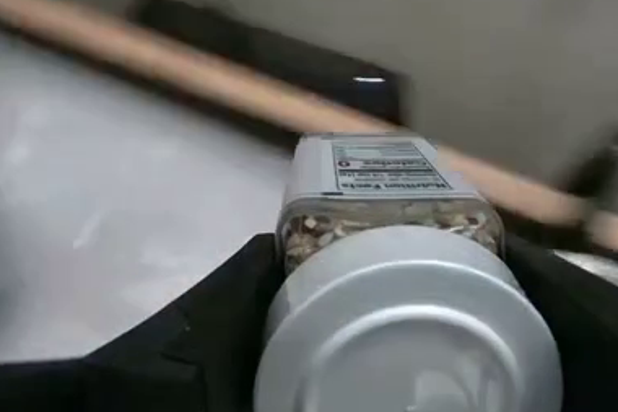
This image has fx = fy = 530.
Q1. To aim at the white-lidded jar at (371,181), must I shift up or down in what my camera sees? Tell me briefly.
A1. Needs to go up.

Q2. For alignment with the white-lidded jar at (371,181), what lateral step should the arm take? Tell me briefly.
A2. Around 0.5 centimeters to the left.

